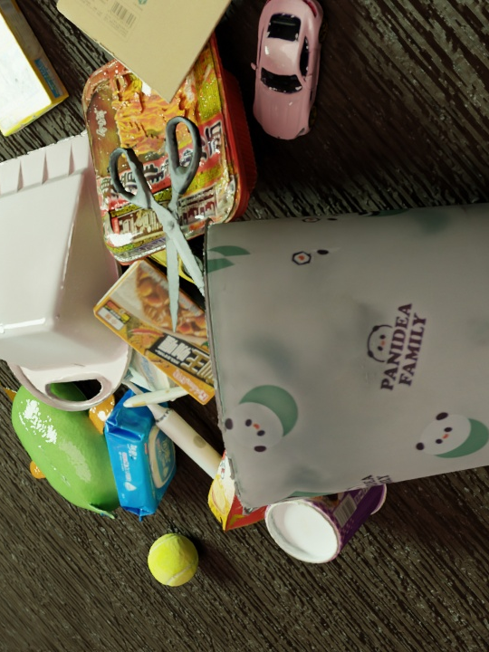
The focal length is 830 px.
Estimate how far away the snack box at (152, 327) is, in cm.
84.5
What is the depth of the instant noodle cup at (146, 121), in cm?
73.9
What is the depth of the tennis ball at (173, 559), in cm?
108.2
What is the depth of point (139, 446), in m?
0.956
